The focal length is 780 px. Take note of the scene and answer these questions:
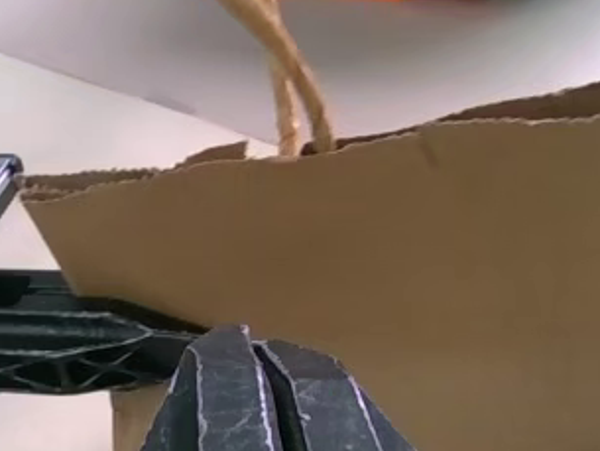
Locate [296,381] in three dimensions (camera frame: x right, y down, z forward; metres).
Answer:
(-0.001, 0.016, 0.078)

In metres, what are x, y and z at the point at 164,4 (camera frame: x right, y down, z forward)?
(-0.086, -0.139, 0.489)

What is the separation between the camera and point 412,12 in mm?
427

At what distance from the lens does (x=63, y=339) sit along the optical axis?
0.169 metres

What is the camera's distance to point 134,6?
1.635 ft

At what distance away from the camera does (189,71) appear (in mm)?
429

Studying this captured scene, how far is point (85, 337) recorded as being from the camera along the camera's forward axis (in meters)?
0.164

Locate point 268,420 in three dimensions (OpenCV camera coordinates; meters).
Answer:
(-0.003, 0.018, 0.072)

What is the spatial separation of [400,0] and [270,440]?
39.9 cm

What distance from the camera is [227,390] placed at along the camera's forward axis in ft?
0.245

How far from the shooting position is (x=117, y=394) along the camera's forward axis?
0.599 ft

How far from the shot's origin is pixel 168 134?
390 mm

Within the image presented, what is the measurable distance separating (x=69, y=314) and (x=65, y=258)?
1.8 cm

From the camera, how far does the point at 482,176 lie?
0.130m
